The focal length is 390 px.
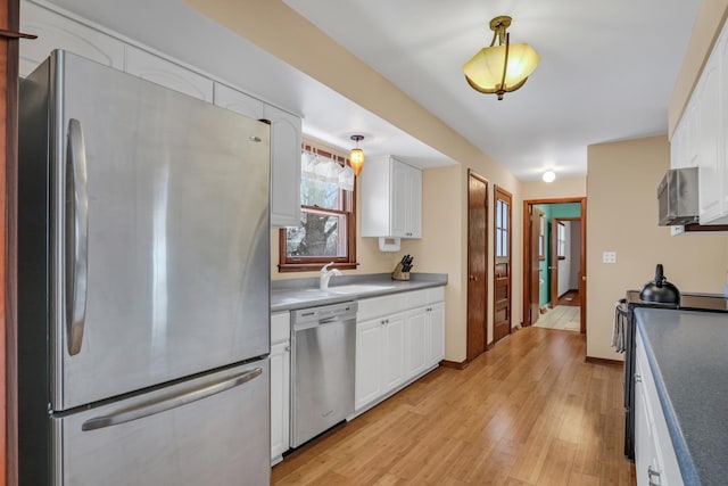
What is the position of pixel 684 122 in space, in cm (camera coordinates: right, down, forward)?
(190, -72, 233)

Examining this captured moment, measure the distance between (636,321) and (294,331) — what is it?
1.86 meters

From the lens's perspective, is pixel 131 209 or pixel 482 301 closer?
pixel 131 209

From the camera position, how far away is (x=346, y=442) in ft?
8.14

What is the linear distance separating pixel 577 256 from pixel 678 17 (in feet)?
35.5

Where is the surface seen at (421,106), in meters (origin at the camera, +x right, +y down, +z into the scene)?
(0.47, -1.13, 3.23)

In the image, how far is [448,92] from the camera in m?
2.97

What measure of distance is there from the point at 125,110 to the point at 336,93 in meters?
1.31

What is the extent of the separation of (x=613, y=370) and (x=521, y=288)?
234 centimetres

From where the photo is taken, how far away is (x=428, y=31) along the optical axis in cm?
216

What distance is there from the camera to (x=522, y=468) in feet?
7.27

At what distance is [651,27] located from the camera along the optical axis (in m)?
2.13

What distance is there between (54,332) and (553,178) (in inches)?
215

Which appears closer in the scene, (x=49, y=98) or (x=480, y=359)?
(x=49, y=98)

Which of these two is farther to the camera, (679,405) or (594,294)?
(594,294)

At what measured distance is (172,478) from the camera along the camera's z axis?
1.30 meters

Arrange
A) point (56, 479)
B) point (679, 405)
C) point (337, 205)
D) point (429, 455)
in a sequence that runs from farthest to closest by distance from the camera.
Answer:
1. point (337, 205)
2. point (429, 455)
3. point (56, 479)
4. point (679, 405)

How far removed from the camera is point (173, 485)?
1306mm

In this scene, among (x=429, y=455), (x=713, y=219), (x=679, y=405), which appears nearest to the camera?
(x=679, y=405)

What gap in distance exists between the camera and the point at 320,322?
242 centimetres

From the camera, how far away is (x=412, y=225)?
410 centimetres

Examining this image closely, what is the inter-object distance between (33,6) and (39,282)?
0.97 m

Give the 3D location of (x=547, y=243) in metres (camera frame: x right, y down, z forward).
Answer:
(3.97, 0.00, 8.47)
